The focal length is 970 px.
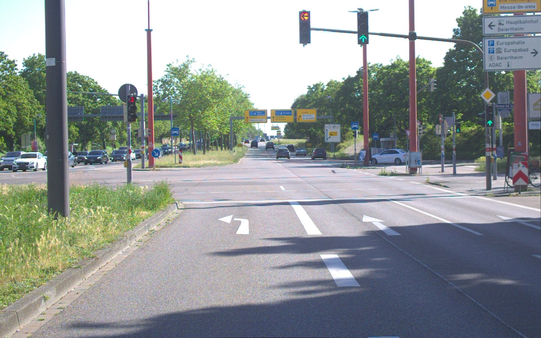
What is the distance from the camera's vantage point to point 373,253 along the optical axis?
46.2 ft

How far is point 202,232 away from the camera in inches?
684

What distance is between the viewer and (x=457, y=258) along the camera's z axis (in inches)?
532

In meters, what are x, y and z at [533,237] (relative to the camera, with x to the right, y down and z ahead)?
(4.65, 1.25, 16.97)

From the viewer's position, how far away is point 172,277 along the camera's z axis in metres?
11.4

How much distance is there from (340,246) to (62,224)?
4527mm

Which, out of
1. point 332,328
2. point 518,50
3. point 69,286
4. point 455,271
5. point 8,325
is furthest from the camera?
point 518,50

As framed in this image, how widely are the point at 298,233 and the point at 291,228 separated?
1190mm

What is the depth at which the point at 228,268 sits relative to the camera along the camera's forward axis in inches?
486

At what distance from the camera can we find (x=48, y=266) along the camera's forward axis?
1062cm

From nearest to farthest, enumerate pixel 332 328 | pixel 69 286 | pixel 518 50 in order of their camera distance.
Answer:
pixel 332 328 → pixel 69 286 → pixel 518 50

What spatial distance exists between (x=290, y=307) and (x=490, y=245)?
6743 millimetres

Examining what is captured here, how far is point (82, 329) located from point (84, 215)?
6.49m

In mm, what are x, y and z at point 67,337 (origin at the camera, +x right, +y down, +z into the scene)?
(-1614, 1369, 7756)

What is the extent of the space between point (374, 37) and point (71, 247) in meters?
23.4

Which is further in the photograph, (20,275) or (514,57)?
(514,57)

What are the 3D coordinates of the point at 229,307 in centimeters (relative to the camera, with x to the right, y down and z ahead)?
(-38, 135, 923)

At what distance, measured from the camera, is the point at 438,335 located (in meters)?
8.05

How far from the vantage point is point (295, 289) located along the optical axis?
34.8 feet

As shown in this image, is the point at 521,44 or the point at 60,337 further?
the point at 521,44

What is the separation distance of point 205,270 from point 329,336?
4.25m

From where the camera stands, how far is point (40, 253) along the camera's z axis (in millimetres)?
10212

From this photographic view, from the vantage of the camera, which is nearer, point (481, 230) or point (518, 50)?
point (481, 230)
